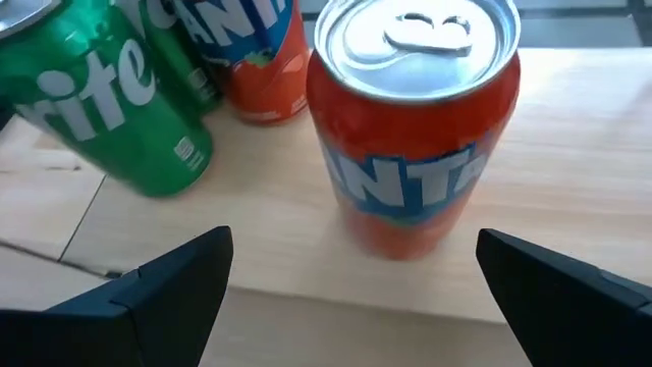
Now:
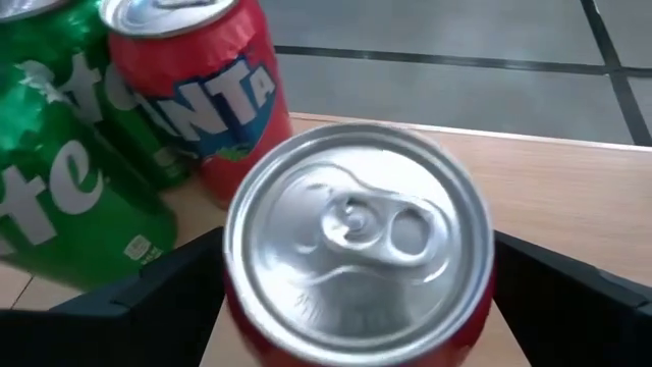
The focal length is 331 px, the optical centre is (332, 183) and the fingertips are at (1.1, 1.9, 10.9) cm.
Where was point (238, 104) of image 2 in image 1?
[263, 5]
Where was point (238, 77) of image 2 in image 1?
out of view
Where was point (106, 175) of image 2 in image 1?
[157, 76]
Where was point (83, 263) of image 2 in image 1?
[144, 156]
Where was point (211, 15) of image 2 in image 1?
out of view
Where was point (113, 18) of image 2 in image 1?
out of view
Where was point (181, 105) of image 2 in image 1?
[215, 6]
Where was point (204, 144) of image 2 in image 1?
[235, 49]
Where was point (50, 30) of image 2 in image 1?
out of view
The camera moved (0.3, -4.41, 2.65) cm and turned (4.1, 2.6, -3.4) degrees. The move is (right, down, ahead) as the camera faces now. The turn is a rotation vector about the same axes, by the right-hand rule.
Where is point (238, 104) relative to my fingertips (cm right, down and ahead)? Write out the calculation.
Same point in image 1: (263, 5)
Lens distortion: small
Corrected for the turn = (263, 5) rotated by (-4.1, -2.6, 3.4) degrees = (260, 29)
Shift in y = 29 - 104 = -75 px
Pixels from centre = 29 - 183 = -154 px
Depth = (focal length * move down - pixels from centre * move ahead) / shift = (331 * (-4.41) - (-154) * 2.65) / (-75) = (-1459.71 - (-408.1)) / (-75) = -1051.61 / (-75) = 14.0 cm
Right of the camera = (x - centre x) * depth / focal length = (238 - 332) * 14.0 / 331 = -4.0 cm
Down from the camera = (y - centre y) * depth / focal length = (104 - 183) * 14.0 / 331 = -3.3 cm
From the fingertips = (right, down, depth) - fingertips = (-4.0, -3.3, 14.0) - (1.1, 1.9, 10.9) = (-5.1, -5.2, 3.1) cm
Is that point where the fingertips would close? no
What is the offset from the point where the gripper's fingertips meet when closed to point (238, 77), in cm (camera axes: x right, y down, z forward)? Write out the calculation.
Same point in image 1: out of view, so can't triangulate
Estimated depth ~ 13.1 cm
Right of the camera = (x - centre x) * depth / focal length = (238 - 332) * 13.1 / 331 = -3.7 cm
Down from the camera = (y - centre y) * depth / focal length = (77 - 183) * 13.1 / 331 = -4.2 cm
From the fingertips = (right, down, depth) - fingertips = (-3.7, -4.2, 13.1) - (1.1, 1.9, 10.9) = (-4.8, -6.1, 2.2) cm
Is that point where the fingertips would close? no
